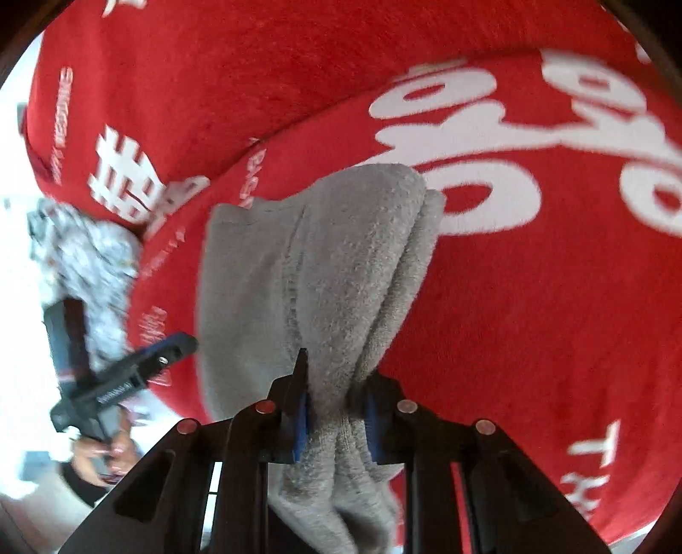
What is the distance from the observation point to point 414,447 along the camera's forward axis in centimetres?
6.1

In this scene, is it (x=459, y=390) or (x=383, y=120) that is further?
(x=383, y=120)

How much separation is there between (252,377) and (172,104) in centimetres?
35.0

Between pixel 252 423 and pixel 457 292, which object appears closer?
pixel 252 423

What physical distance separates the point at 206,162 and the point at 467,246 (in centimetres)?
42.2

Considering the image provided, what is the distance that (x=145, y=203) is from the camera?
50.2 cm

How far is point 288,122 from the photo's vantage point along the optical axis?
0.997 ft

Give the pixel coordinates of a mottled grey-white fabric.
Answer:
[85, 256]

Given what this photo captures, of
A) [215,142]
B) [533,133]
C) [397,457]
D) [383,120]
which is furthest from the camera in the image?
[215,142]

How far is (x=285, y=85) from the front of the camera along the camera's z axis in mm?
225

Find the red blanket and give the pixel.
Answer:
(512,320)

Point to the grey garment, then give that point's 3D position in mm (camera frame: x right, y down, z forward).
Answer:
[341, 256], at (3, -15, 114)

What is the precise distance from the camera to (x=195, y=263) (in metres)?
0.414

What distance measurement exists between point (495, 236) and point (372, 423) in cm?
14.7

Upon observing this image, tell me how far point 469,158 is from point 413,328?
14.2 centimetres

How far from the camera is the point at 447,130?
0.186 meters

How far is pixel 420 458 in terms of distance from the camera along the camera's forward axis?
2.18 inches

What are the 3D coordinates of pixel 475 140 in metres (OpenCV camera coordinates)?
(0.117, -0.124, 0.169)

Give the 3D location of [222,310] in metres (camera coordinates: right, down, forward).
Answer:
(-0.091, 0.017, 0.202)

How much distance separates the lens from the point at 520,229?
14.3cm
